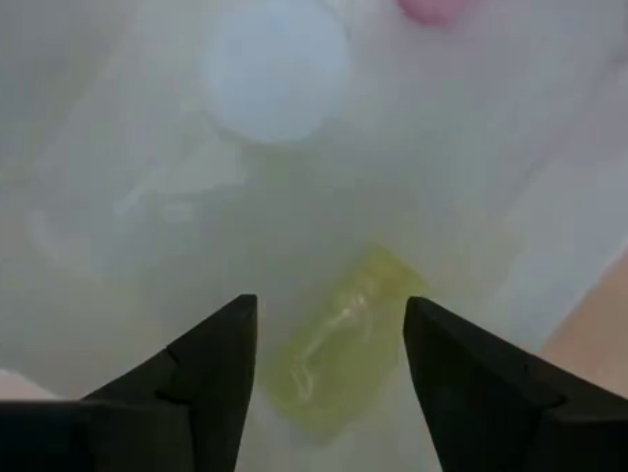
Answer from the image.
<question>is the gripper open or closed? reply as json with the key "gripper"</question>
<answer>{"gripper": "open"}</answer>
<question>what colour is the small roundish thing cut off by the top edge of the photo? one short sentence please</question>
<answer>it's pink.</answer>
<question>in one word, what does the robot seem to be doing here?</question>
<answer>grasping</answer>
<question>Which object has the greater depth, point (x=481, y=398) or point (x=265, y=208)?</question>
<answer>point (x=265, y=208)</answer>
